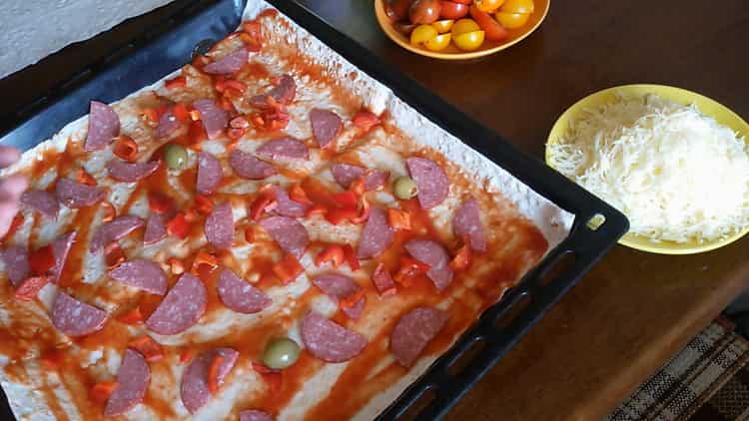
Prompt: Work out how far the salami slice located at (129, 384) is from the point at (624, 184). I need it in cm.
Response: 39.6

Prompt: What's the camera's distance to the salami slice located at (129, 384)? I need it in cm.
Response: 78.8

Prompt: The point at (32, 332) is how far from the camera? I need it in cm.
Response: 82.9

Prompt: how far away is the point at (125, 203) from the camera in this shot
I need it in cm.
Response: 91.2

